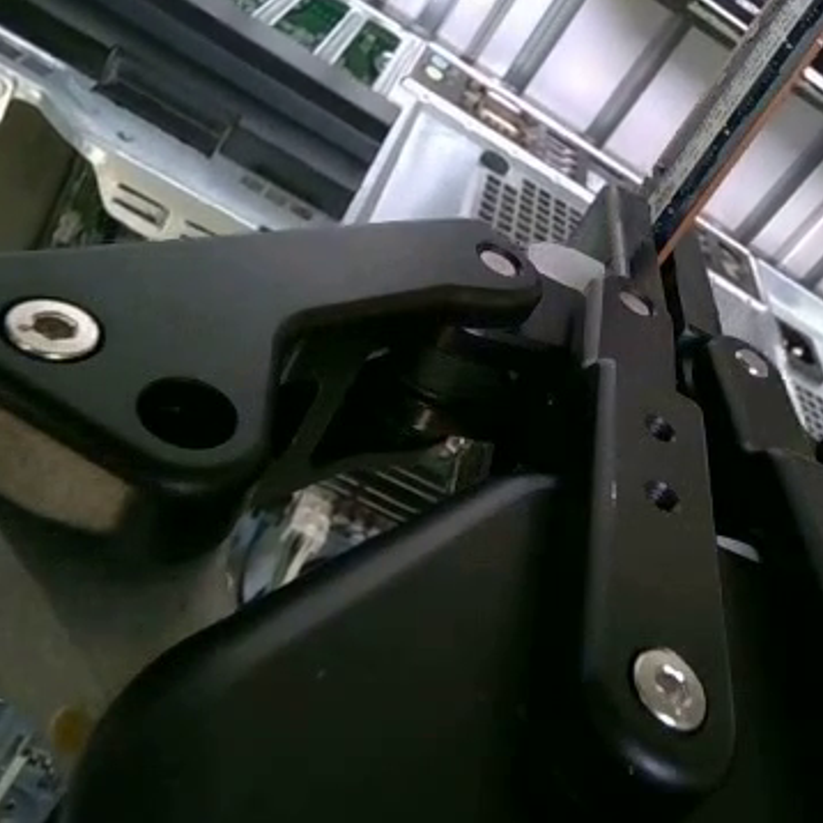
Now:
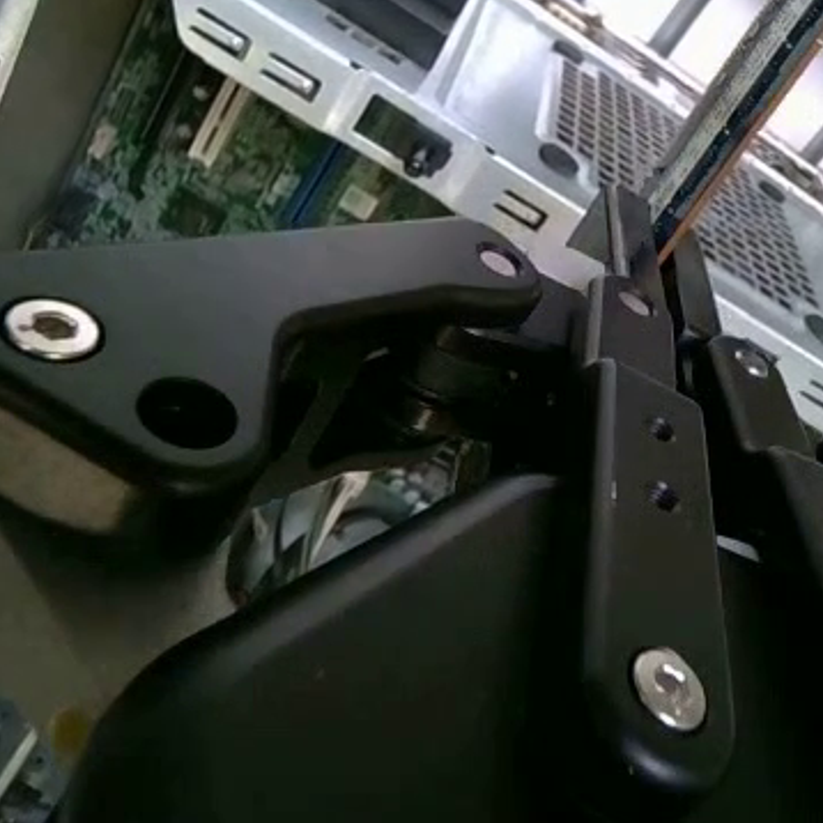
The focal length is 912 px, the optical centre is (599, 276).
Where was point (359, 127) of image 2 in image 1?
hidden
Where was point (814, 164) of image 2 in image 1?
[746, 244]
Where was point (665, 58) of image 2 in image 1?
[600, 147]
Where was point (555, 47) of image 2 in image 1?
[481, 159]
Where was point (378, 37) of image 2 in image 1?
[292, 192]
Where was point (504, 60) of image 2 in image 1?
[430, 178]
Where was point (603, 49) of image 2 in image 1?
[531, 153]
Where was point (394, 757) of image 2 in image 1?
on the gripper
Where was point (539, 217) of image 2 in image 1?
hidden
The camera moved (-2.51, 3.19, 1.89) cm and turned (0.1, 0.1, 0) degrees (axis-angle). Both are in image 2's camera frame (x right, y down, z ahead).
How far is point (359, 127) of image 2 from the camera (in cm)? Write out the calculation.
Same point in image 1: hidden, so can't triangulate
Depth by eye ≈ 18.7 cm
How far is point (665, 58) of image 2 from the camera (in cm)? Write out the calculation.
Same point in image 1: (600, 147)
Lens distortion: small
Without the rotation = (600, 147) rotated by (-0.1, -0.1, 0) degrees = (598, 149)
Shift in y = 149 − 58 = 91 px
Pixels from centre = 149 − 276 = -127 px
Depth = (focal length × move down − pixels from centre × move ahead) / shift = (912 × 3.19 − (-127) × 1.89) / 91 = (2909.28 − (-240.03)) / 91 = 3149.31 / 91 = 34.6 cm
